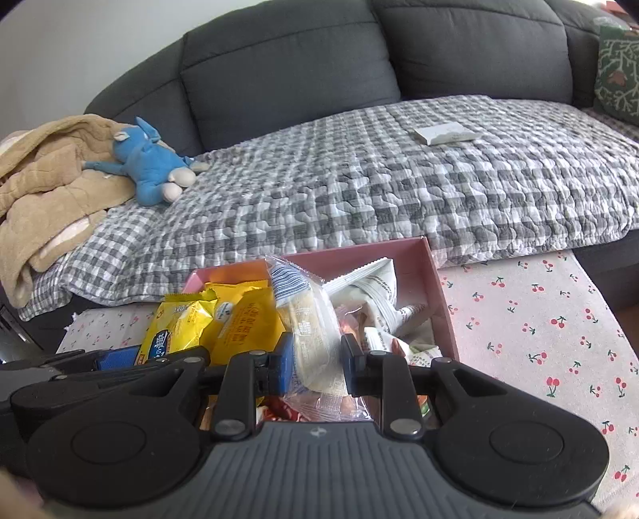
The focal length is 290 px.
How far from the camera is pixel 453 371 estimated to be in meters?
0.08

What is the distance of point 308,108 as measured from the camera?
0.66 metres

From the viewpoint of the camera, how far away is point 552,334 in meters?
0.19

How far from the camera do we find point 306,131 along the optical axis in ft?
2.02

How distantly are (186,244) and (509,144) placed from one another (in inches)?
18.07

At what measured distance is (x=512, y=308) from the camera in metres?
0.23

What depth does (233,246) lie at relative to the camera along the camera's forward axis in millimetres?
347

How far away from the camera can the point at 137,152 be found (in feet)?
1.95

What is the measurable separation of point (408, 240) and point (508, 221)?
4.63 inches

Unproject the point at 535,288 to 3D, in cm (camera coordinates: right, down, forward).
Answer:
(21.5, 1.7, 23.3)

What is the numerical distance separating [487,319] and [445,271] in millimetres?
72

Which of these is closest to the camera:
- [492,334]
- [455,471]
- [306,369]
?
[455,471]

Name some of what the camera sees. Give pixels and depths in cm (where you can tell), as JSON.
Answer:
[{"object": "pink box", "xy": [437, 288], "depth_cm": 21.4}, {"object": "cherry-print tablecloth", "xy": [539, 339], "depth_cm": 19.5}, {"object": "tan blanket", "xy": [48, 184]}]

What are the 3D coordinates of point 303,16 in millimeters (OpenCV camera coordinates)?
(-36, -683, 578)

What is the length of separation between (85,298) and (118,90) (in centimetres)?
80.7

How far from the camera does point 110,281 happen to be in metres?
0.43

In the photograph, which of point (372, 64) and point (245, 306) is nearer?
point (245, 306)

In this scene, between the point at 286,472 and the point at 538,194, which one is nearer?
the point at 286,472
